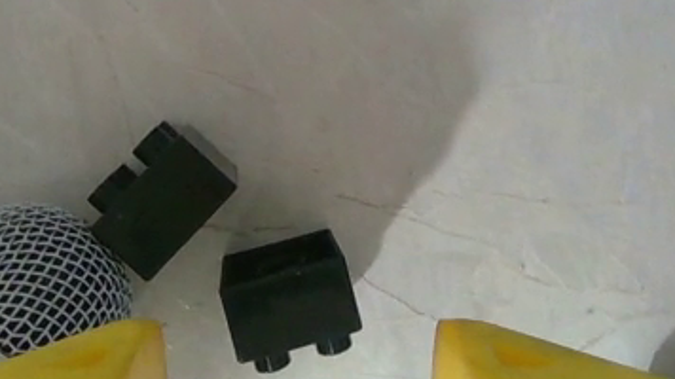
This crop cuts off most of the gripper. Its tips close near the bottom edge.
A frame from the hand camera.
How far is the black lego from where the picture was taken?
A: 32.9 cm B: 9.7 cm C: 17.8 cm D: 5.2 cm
C
